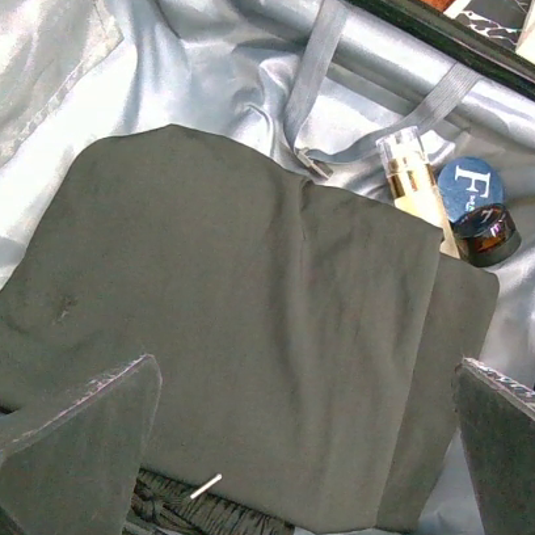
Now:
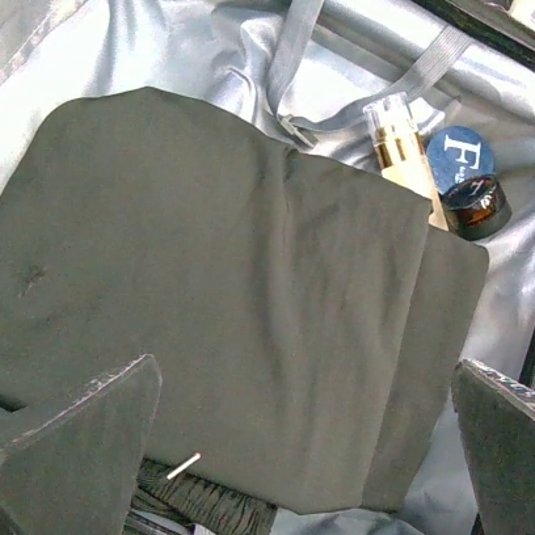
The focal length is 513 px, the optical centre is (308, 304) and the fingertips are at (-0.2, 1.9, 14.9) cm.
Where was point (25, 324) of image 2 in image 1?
[58, 351]
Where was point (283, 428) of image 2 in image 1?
[300, 449]
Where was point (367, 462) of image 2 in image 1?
[382, 483]
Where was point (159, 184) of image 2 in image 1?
[182, 216]
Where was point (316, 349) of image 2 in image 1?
[332, 374]
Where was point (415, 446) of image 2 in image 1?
[428, 468]
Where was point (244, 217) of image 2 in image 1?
[263, 247]
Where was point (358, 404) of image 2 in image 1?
[373, 427]
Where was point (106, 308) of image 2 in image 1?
[133, 336]
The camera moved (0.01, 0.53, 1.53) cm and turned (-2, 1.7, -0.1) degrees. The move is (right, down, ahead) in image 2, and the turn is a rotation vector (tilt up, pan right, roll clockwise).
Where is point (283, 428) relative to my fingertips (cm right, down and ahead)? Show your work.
Match in image 1: (300, 449)
Lens distortion: small
Corrected for the turn = (300, 449) rotated by (2, -1.7, 0.1) degrees = (285, 430)
Disparity in x = 285 − 283 = 2 px, too small to triangulate
Estimated depth ≈ 30.4 cm
Right of the camera = (x − centre x) × depth / focal length = (283 − 308) × 30.4 / 513 = -1.5 cm
Down from the camera = (y − centre y) × depth / focal length = (428 − 304) × 30.4 / 513 = 7.3 cm
From the fingertips = (right, down, depth) − fingertips = (-1.5, 7.3, 30.4) − (-0.2, 1.9, 14.9) = (-1.3, 5.4, 15.5) cm
Between the fingers? no
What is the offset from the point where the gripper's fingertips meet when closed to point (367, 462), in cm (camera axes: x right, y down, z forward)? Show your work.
Match in image 1: (382, 483)
Lens distortion: small
Corrected for the turn = (382, 483) rotated by (2, -1.7, 0.1) degrees = (365, 463)
Disparity in x = 365 − 367 = -2 px, too small to triangulate
Estimated depth ≈ 31.5 cm
Right of the camera = (x − centre x) × depth / focal length = (367 − 308) × 31.5 / 513 = 3.6 cm
Down from the camera = (y − centre y) × depth / focal length = (462 − 304) × 31.5 / 513 = 9.7 cm
From the fingertips = (right, down, depth) − fingertips = (3.6, 9.7, 31.5) − (-0.2, 1.9, 14.9) = (3.8, 7.8, 16.6) cm
Between the fingers? no
